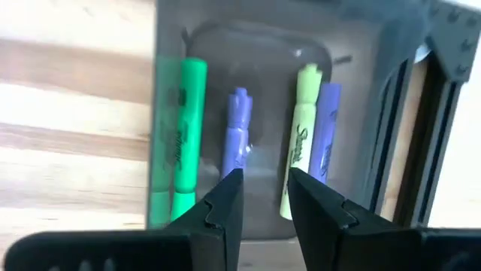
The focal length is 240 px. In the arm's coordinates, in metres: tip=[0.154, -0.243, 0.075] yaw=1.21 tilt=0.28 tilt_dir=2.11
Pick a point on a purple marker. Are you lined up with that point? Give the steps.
Purple marker: at (237, 135)
Spot straight below the gripper: (241, 145)
Error right in the image ≈ -0.002 m
Error up in the image ≈ 0.007 m
Image right, in the arm's axes = (cos(yaw), sin(yaw)) = (cos(1.21), sin(1.21)) = (0.353, 0.936)
Image up, in the arm's axes = (-sin(yaw), cos(yaw)) = (-0.936, 0.353)
Move = error right × image right + error up × image up = -0.002 × (0.353, 0.936) + 0.007 × (-0.936, 0.353) = (-0.007, 0.001) m
Target = tip + move = (0.154, -0.243) + (-0.007, 0.001) = (0.147, -0.242) m
Distance to move = √((-0.007)² + 0.001²) = 0.007 m
Lined up (within 0.02 m)? 0.007 < 0.02, so yes
